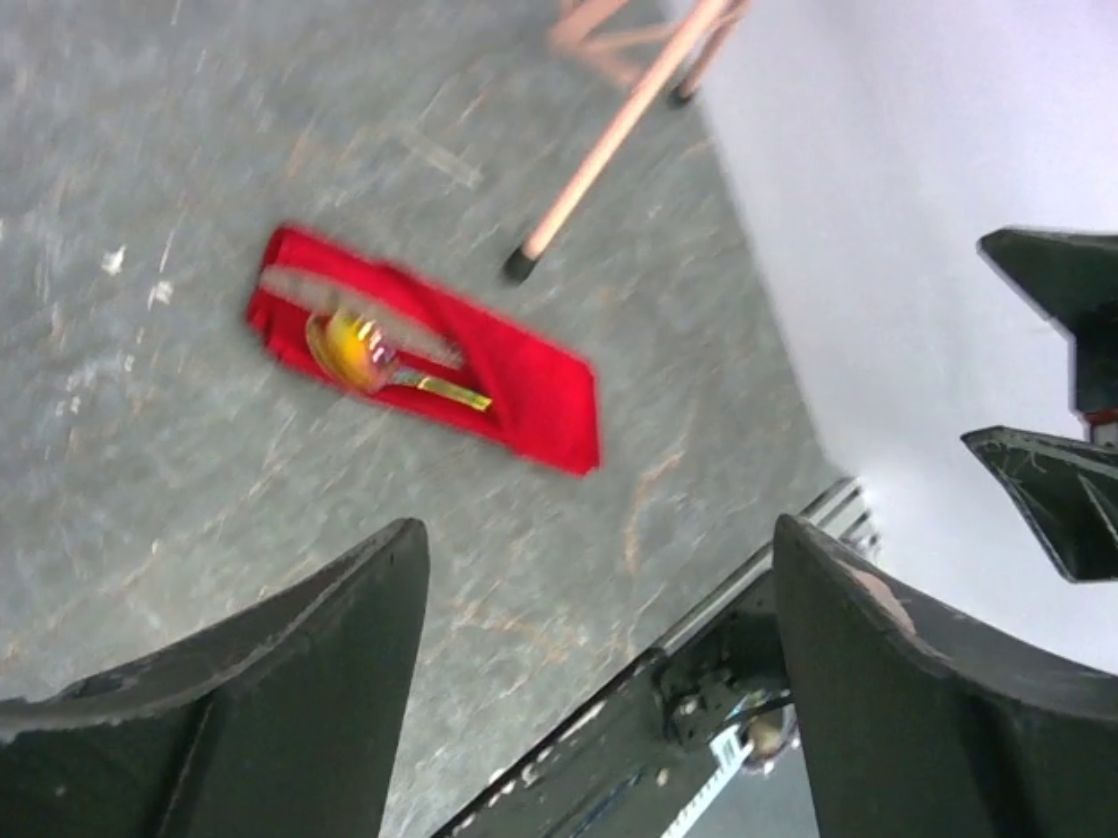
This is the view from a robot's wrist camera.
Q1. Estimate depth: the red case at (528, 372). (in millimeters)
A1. Close to 530 mm.

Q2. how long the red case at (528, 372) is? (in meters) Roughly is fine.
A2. Maybe 0.24 m.

